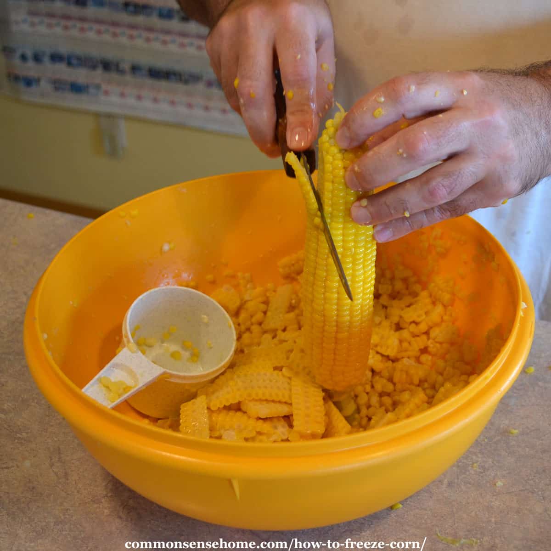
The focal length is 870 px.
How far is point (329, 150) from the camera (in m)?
0.488
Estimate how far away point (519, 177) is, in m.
0.495
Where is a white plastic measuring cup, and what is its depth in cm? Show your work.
Position in the image: (168, 342)
Edges: (82, 390), (226, 312)
Span in pixels = sqrt((226 - 82)**2 + (390 - 312)**2) = 164 px
Physical span ~ 11.5 cm
Distance from the camera = focal length * physical span / span in pixels = 870 * 11.5 / 164 = 61.0 cm
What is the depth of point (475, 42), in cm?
63.6
